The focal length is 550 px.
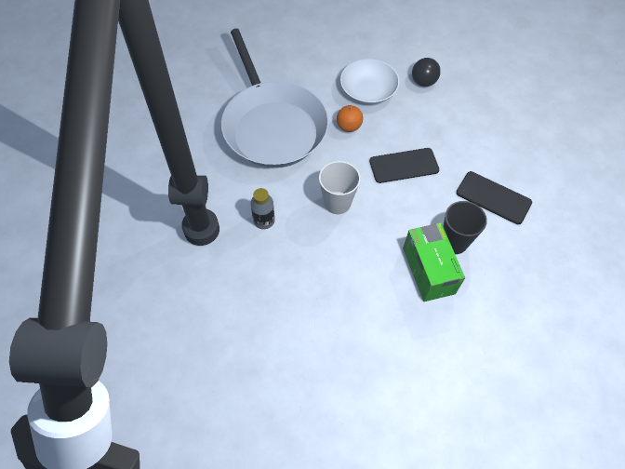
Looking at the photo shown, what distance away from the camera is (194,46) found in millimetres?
1411

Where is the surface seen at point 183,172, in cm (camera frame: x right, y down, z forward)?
(-21.9, -10.5, 93.5)

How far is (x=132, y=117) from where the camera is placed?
1294 mm

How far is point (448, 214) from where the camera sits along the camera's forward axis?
1085 millimetres

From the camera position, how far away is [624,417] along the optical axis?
975mm

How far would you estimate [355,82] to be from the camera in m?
1.348

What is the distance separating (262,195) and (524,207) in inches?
21.54

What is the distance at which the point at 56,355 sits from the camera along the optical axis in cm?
45.0

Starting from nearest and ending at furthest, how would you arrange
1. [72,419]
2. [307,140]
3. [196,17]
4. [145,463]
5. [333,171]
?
[72,419] < [145,463] < [333,171] < [307,140] < [196,17]

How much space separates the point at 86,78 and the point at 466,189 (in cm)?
86.6

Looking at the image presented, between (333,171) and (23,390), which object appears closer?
(23,390)

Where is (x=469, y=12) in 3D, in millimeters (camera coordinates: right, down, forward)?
(413, -586, 1479)

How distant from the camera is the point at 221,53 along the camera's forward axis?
1.400 meters

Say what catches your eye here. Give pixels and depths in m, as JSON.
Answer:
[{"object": "pan", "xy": [272, 119], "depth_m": 1.289}, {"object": "cup", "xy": [339, 182], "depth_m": 1.170}, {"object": "ball", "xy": [426, 72], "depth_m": 1.294}]

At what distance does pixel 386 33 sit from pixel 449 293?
2.404ft

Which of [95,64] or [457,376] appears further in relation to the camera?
[457,376]

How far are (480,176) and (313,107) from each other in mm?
403

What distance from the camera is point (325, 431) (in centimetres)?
95.5
